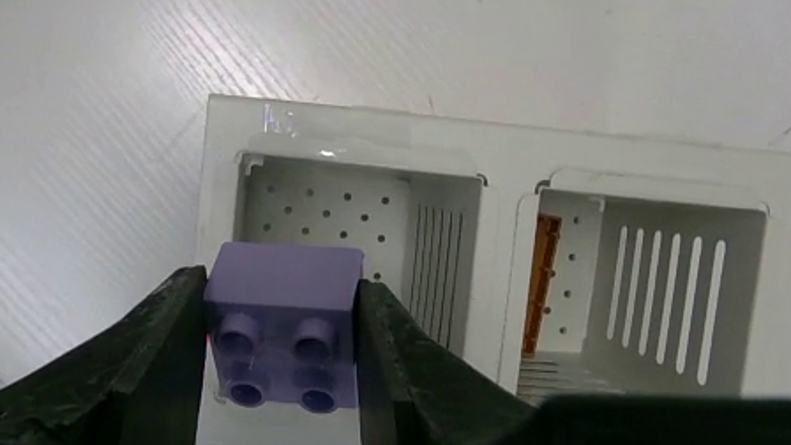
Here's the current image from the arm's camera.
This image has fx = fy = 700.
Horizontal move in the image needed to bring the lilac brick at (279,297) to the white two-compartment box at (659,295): right.
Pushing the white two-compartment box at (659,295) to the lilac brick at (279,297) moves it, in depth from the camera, closer
